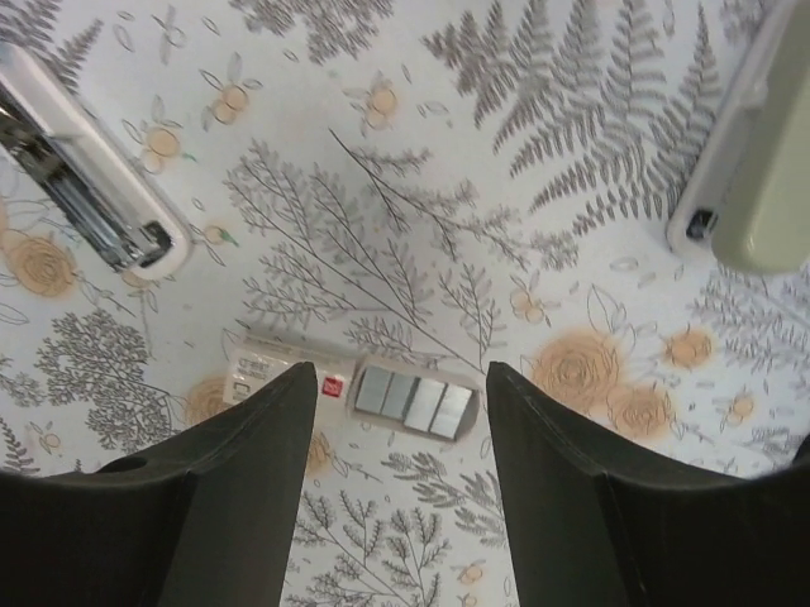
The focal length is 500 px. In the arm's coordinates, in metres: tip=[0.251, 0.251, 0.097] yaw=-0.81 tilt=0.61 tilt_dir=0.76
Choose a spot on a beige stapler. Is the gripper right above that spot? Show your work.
Beige stapler: pixel (743, 205)
Spot straight below the gripper: (402, 304)
Error right in the picture ≈ 0.123 m
Error up in the picture ≈ 0.048 m
Picture right, in the arm's axes = (cos(yaw), sin(yaw)) = (cos(-0.81), sin(-0.81)) = (0.689, -0.724)
Picture up, in the arm's axes = (-sin(yaw), cos(yaw)) = (0.724, 0.689)
Move = error right · picture right + error up · picture up = 0.123 · (0.689, -0.724) + 0.048 · (0.724, 0.689) = (0.119, -0.056) m
Target = tip + move = (0.251, 0.251) + (0.119, -0.056) = (0.370, 0.195) m
Distance to move = √(0.119² + (-0.056)²) = 0.132 m
Lined up (within 0.02 m)? 0.132 ≥ 0.02, so no
